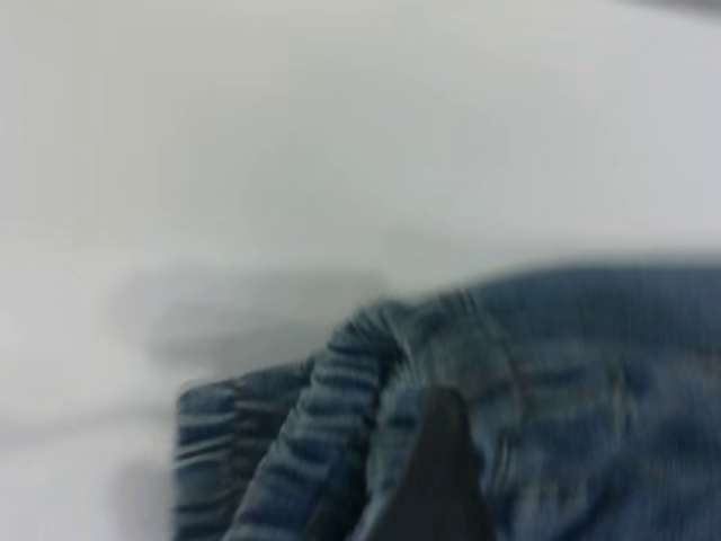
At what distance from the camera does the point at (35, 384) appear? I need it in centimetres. Its depth is about 17.7 centimetres.
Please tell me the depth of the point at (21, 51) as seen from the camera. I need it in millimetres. Maybe 202 millimetres.
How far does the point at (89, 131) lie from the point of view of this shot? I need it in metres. I'd say 0.200 metres.
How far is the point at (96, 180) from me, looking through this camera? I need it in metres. The point at (96, 180) sits about 0.196 metres away.
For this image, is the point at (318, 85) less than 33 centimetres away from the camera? Yes.
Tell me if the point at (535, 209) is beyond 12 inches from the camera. No.
